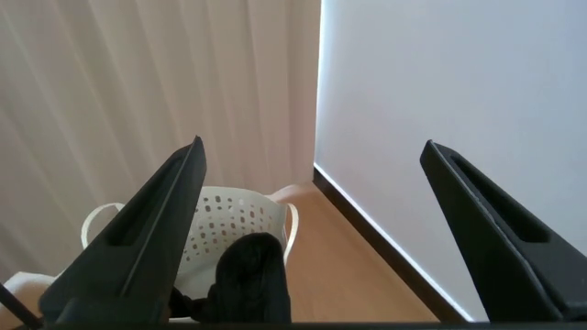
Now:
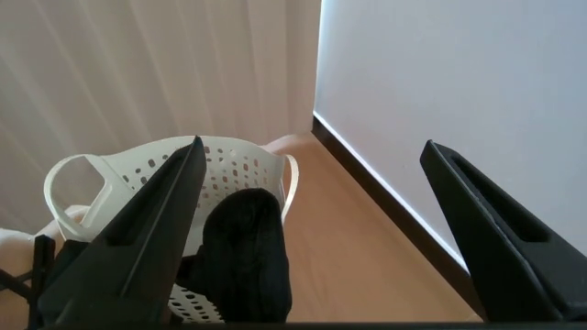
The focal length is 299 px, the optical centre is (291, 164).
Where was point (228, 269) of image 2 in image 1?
[237, 304]
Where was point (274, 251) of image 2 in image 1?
[277, 288]
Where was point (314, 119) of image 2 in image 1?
[314, 170]
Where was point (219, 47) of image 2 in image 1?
[231, 110]
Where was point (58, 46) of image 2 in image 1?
[99, 113]
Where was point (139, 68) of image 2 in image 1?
[163, 129]
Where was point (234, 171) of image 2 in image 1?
[241, 218]
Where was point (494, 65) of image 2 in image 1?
[458, 130]
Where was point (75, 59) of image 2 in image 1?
[112, 122]
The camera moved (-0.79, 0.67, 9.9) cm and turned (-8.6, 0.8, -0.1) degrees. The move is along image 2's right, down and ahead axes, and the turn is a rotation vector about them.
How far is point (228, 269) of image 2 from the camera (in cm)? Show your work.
Same point in image 1: (237, 304)
Lens distortion: small
Corrected for the turn = (237, 304) rotated by (8.6, -0.8, 0.1) degrees = (236, 253)
Parallax in y = 253 - 269 = -16 px
Pixels from centre = 253 - 164 = 89 px
Depth = (focal length · move down - pixels from centre · move ahead) / parallax = (299 · 0.67 - 89 · 9.9) / (-16) = (200.33 - 881.1) / (-16) = -680.77 / (-16) = 42.5 cm
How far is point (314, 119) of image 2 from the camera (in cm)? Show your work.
Same point in image 1: (314, 170)
Lens distortion: small
Corrected for the turn = (314, 170) rotated by (8.6, -0.8, 0.1) degrees = (310, 125)
Parallax in y = 125 - 119 = 6 px, too small to triangulate
Depth ≈ 114.0 cm
